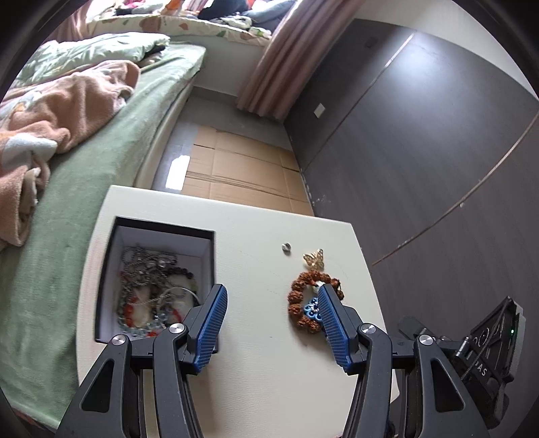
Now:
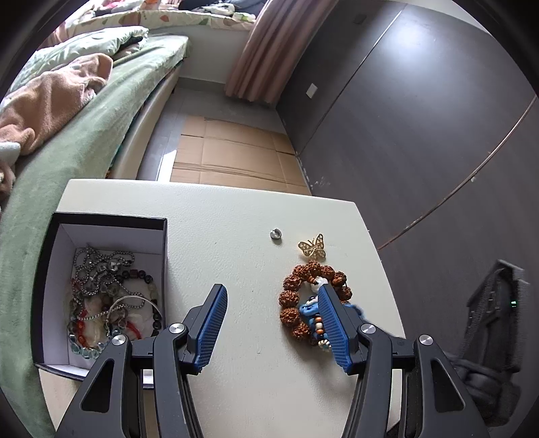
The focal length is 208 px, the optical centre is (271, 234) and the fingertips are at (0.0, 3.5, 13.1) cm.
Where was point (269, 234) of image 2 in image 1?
[281, 247]
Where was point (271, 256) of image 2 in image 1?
[281, 264]
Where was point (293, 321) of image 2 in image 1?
[298, 313]
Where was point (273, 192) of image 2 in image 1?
[285, 213]
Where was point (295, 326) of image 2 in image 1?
[300, 317]
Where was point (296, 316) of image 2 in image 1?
[301, 310]
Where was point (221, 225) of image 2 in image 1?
[244, 238]
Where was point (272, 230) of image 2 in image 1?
[284, 244]
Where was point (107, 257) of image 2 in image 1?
[154, 256]
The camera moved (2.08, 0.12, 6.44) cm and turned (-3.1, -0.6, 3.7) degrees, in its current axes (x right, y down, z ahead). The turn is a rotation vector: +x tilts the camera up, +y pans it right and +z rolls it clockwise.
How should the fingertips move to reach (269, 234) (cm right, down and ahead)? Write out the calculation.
In image 1: (281, 247)
Lens distortion: small
With the camera's turn undone = (281, 247) rotated by (3.1, 0.6, -3.7) degrees = (284, 235)
Disparity in x = 284 − 269 = 15 px
Pixels from centre = 284 − 271 = 13 px
Depth = (focal length × move right − pixels from centre × move ahead) ÷ disparity = (208 × 2.08 − 13 × 6.44) ÷ 15 = (432.64 − 83.72) ÷ 15 = 348.92 ÷ 15 = 23.3 cm
Right of the camera = (x − centre x) × depth ÷ focal length = (269 − 271) × 23.3 ÷ 208 = -0.2 cm
Down from the camera = (y − centre y) × depth ÷ focal length = (234 − 234) × 23.3 ÷ 208 = 0.0 cm
From the fingertips = (right, down, depth) − fingertips = (-0.2, 0.0, 23.3) − (0.0, 3.5, 13.1) = (-0.2, -3.5, 10.2) cm
If I closed now, would that point be between the fingertips? no
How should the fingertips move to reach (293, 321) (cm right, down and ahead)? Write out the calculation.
In image 1: (298, 313)
Lens distortion: small
With the camera's turn undone = (298, 313) rotated by (3.1, 0.6, -3.7) degrees = (304, 299)
Disparity in y = 299 − 321 = -22 px
Pixels from centre = 299 − 234 = 65 px
Depth = (focal length × move down − pixels from centre × move ahead) ÷ disparity = (208 × 0.12 − 65 × 6.44) ÷ (-22) = (24.96 − 418.6) ÷ (-22) = -393.64 ÷ (-22) = 17.9 cm
Right of the camera ≈ 2.1 cm
Down from the camera ≈ 8.0 cm
From the fingertips = (right, down, depth) − fingertips = (2.1, 8.0, 17.9) − (0.0, 3.5, 13.1) = (2.1, 4.5, 4.8) cm
If I closed now, would that point be between the fingertips? no
